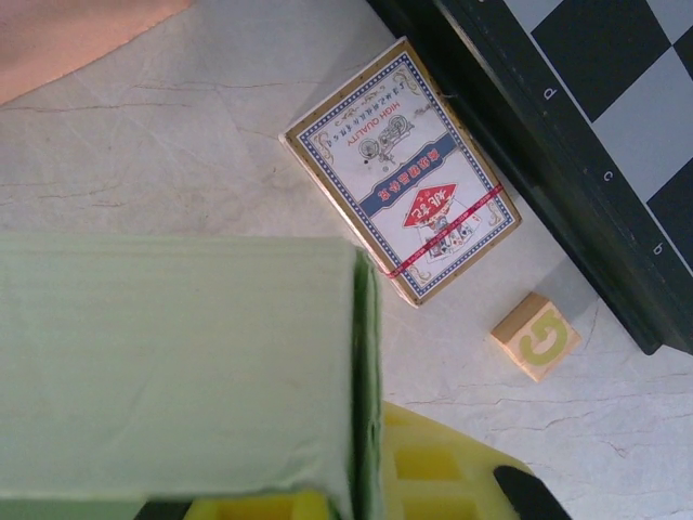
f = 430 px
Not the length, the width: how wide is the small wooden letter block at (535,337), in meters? 0.031 meters.
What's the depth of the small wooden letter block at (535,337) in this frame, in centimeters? 19.7 centimeters.
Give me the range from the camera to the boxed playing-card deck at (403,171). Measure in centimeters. 16.5 centimeters.
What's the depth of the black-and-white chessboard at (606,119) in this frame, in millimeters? 152 millimeters.
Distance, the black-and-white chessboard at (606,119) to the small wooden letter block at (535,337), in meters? 0.097 meters.
